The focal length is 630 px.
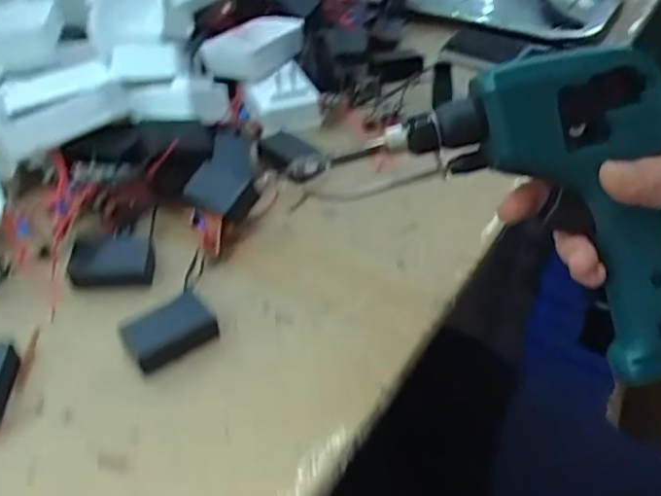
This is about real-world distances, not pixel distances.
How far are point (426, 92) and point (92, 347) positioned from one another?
0.349 metres

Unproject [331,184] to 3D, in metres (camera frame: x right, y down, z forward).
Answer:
(0.001, -0.030, 0.295)

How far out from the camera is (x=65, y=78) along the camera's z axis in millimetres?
507

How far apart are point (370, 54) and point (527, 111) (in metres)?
0.326

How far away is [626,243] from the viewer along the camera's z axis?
302 mm

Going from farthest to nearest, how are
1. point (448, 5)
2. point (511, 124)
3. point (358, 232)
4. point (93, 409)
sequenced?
point (448, 5), point (358, 232), point (93, 409), point (511, 124)

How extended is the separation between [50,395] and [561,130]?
294 mm

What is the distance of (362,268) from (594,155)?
160mm

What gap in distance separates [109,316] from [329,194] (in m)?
0.166

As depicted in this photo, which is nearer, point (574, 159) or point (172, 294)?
point (574, 159)

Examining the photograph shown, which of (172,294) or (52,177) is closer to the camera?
(172,294)

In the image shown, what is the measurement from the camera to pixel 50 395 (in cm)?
33.6

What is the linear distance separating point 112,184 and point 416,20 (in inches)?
16.14

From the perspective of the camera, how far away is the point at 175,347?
34.4 cm

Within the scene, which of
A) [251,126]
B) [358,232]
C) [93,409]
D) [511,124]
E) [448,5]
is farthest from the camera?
[448,5]

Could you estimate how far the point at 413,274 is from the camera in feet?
1.284

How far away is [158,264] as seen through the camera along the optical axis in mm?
409

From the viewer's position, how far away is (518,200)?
31.0 centimetres

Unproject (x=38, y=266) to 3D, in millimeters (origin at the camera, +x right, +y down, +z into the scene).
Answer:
(-187, 12, 401)

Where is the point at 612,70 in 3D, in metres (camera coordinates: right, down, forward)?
(0.129, -0.081, 0.285)

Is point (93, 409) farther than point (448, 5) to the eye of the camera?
No

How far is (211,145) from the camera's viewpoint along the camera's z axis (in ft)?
1.528

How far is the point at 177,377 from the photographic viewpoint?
34.4 centimetres
